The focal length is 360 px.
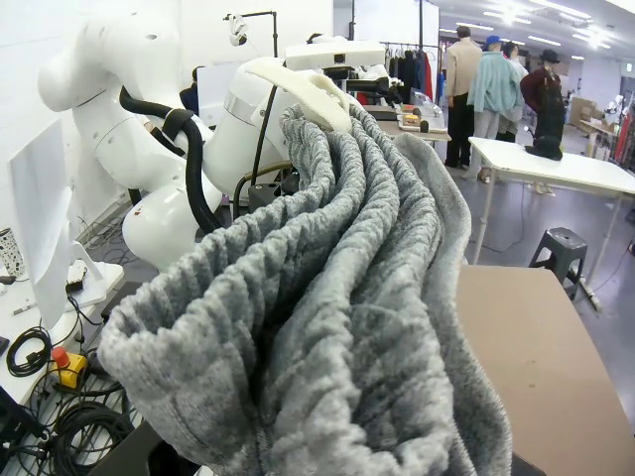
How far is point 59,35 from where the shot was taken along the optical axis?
1760 millimetres

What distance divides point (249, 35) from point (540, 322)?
2510mm

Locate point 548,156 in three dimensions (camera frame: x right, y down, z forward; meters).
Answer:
(1.302, -0.516, 1.698)

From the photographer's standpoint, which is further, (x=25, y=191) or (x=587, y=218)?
(x=587, y=218)

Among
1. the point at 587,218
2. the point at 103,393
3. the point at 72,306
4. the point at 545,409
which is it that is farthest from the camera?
the point at 587,218

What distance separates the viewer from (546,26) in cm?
443.5

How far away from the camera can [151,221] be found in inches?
20.98

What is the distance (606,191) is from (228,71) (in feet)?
7.270

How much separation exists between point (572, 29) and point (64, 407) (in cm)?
716.3

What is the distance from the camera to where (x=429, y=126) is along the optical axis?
206.3 centimetres

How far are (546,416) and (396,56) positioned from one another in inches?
157.52

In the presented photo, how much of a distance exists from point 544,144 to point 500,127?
2.104 meters

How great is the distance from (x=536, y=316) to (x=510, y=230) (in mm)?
2491

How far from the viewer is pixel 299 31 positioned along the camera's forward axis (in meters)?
3.231

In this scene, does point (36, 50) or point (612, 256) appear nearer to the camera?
point (36, 50)

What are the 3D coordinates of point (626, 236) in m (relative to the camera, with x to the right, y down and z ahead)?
(3.106, -0.110, 2.655)

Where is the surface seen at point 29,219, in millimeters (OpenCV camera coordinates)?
(-544, -52, 521)

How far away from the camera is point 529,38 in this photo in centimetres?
473.4

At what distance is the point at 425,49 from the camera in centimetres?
361.1

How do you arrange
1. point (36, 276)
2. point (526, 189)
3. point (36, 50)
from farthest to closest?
point (526, 189) > point (36, 50) > point (36, 276)

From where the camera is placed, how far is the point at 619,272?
7.129 feet

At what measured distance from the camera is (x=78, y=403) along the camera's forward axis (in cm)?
58.1

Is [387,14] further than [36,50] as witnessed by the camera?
Yes
